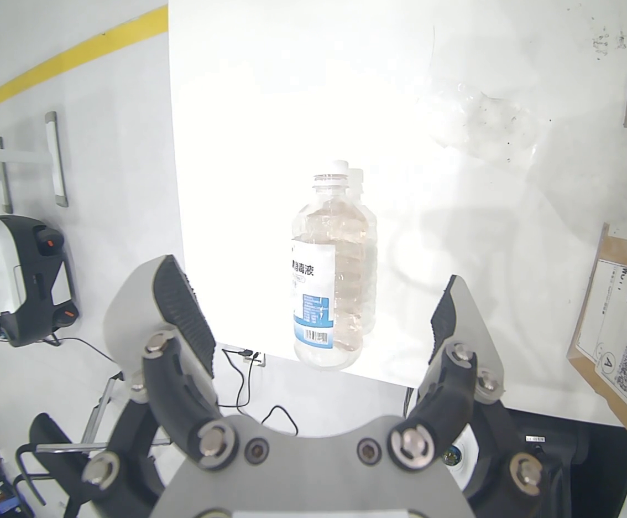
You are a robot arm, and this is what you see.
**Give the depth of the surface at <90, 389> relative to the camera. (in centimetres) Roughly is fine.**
Roughly 159 centimetres

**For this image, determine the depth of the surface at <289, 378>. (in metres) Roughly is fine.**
Roughly 1.08 metres

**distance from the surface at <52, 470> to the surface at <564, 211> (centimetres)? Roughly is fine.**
Roughly 192 centimetres

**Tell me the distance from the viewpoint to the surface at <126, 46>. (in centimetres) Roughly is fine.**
Roughly 105 centimetres

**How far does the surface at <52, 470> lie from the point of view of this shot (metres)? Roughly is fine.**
Roughly 1.06 metres

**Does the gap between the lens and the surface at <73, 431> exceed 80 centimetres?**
Yes

